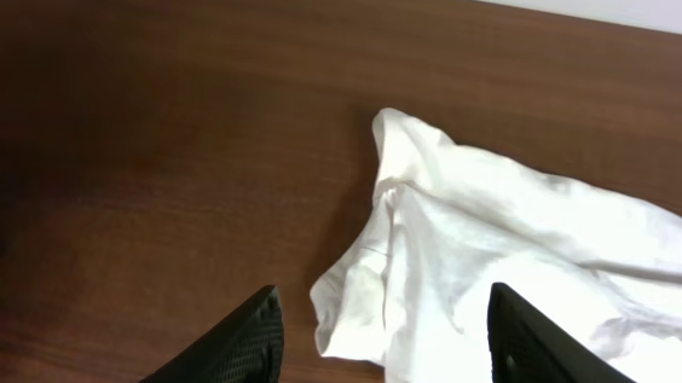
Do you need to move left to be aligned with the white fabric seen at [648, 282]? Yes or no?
no
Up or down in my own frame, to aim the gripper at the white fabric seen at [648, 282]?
down
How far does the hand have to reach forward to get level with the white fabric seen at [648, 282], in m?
0.173
